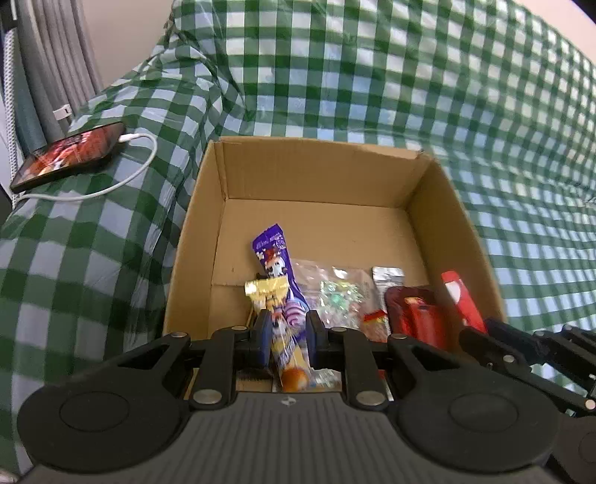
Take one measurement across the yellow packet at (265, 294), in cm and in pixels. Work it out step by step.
True size: about 3.6 cm
Endpoints: (248, 297), (288, 291)
Size in pixels = sqrt((288 - 248)^2 + (297 - 291)^2) = 40 px
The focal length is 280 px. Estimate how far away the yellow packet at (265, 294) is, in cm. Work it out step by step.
Depth = focal length * true size / size in pixels = 280 * 3.6 / 40 = 25.2 cm
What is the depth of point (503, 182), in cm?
47.9
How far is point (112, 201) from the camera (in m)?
0.221
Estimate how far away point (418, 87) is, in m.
0.430
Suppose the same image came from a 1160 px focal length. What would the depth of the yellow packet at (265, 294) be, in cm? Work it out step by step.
Depth = focal length * true size / size in pixels = 1160 * 3.6 / 40 = 104.4 cm
